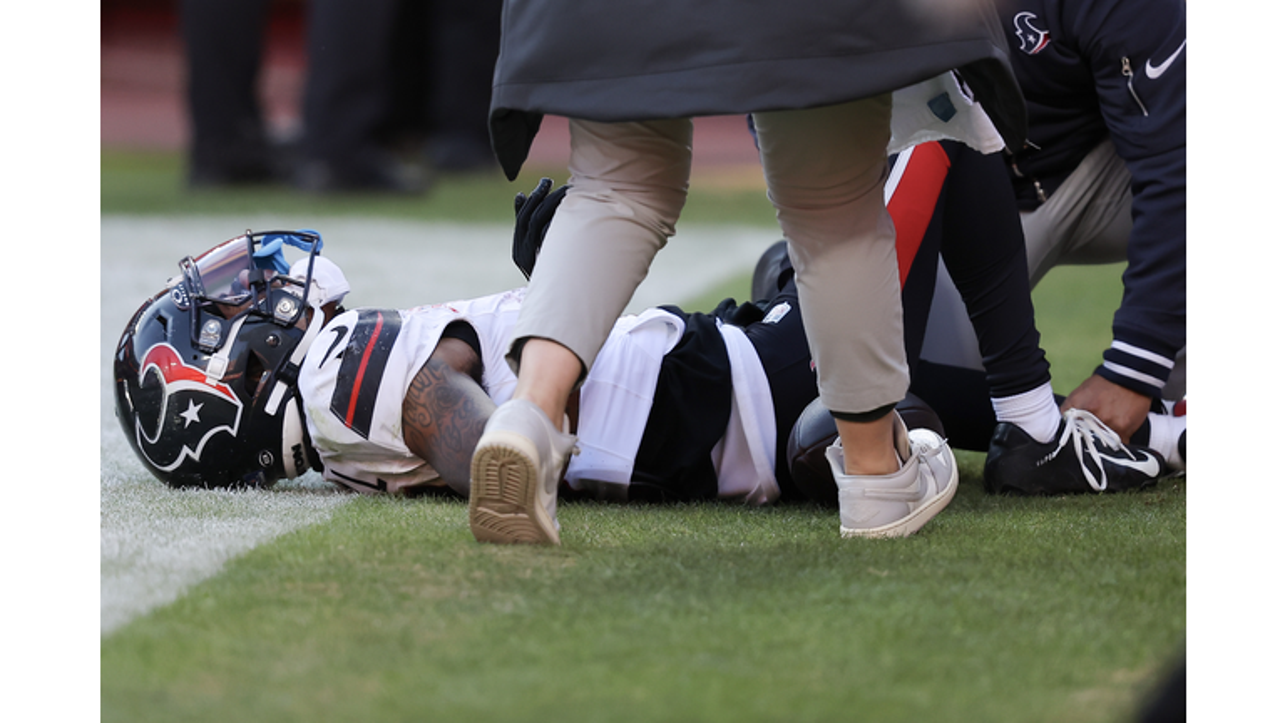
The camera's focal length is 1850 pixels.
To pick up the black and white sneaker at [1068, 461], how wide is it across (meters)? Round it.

That'd be about 0.11 m.

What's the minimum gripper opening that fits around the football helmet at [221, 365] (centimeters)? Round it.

That'd be about 25 cm.

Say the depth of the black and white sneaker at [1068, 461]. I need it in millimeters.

2591 mm, roughly.

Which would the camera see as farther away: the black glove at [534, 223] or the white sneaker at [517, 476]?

I think the black glove.

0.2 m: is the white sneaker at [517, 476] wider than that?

no

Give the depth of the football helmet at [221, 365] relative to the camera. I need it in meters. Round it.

It's about 2.47 m away.

